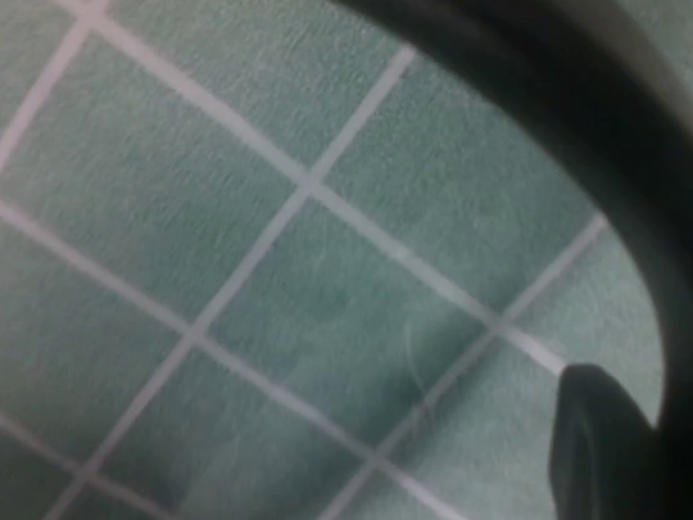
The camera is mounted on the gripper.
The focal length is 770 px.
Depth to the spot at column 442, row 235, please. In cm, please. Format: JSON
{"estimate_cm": 15.9}
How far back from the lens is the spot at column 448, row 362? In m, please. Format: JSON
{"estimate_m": 0.167}
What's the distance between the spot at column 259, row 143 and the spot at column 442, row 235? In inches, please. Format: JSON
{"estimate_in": 1.6}
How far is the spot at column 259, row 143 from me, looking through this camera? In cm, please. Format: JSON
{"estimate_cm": 15.3}
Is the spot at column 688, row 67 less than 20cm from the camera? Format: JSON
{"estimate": true}
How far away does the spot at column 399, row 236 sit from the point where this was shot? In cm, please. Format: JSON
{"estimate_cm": 15.9}
